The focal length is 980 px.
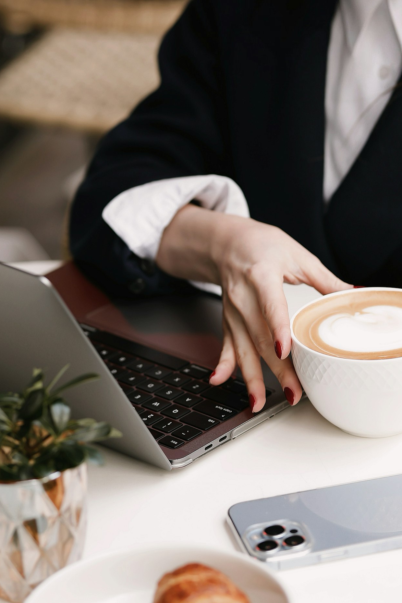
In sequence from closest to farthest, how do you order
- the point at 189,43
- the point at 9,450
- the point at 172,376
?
the point at 9,450 → the point at 172,376 → the point at 189,43

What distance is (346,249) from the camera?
1221 mm

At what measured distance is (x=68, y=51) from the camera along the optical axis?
2515 millimetres

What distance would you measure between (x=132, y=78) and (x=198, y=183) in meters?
1.28

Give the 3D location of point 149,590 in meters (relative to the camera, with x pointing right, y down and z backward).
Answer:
(-0.03, 0.19, -0.63)

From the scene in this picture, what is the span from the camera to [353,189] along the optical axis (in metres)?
1.18

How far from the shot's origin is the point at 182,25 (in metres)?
1.37

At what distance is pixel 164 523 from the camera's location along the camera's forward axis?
0.74 meters

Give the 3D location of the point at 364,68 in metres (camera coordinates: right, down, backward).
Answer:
(0.20, -0.29, -1.21)

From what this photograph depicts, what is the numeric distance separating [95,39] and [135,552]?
215 centimetres

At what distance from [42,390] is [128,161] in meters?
0.66

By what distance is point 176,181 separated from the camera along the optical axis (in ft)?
3.75

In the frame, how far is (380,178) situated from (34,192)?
7.36 feet

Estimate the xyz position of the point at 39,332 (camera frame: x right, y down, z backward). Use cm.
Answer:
(-11, 2, -69)

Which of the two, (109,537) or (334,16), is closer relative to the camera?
(109,537)

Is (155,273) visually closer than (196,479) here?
No

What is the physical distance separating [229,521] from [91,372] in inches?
6.2

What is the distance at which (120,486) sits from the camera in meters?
0.78

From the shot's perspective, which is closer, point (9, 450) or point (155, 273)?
point (9, 450)

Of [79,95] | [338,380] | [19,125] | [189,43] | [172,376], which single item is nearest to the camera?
[338,380]

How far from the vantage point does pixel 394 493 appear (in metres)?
0.74

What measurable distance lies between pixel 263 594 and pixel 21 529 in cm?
16

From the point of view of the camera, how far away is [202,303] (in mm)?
1077
